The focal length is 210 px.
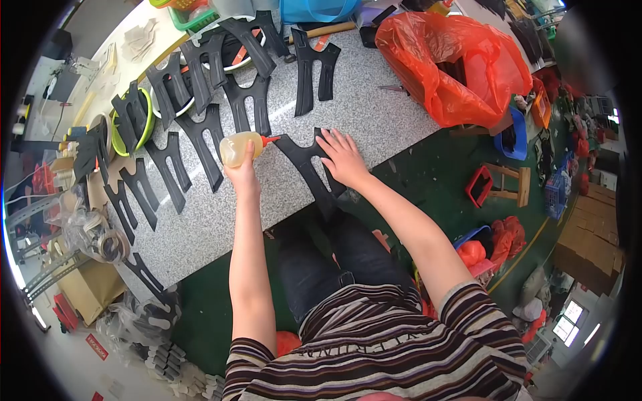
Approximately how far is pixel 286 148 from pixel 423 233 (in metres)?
0.391

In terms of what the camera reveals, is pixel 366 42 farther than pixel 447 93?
Yes

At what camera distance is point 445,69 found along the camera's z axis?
1.435 feet

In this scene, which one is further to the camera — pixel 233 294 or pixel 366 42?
pixel 366 42

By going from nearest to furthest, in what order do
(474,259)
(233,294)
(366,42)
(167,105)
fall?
(233,294) → (167,105) → (366,42) → (474,259)

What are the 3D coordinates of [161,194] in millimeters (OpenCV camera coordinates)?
(-504, -29, 515)

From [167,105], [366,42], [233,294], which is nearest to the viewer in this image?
[233,294]

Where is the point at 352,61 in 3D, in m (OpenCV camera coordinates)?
(0.095, -0.411, 0.483)

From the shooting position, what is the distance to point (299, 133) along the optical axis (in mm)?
520

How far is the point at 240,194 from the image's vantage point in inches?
16.18

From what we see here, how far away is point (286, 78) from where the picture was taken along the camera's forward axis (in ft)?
1.581

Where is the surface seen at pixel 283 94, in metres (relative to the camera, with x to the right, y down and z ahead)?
(-0.095, -0.294, 0.492)

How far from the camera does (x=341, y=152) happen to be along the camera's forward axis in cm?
50.0

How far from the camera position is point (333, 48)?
18.21 inches

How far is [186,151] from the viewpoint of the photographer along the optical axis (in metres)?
0.495

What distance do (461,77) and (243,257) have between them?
85.8 cm

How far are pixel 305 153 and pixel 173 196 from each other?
42.8cm

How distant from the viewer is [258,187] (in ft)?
1.442

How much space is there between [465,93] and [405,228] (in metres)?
0.362

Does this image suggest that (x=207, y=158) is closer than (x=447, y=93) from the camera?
No

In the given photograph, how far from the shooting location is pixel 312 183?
1.805 feet

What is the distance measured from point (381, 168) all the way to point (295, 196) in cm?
93.5

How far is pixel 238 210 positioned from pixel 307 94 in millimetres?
346
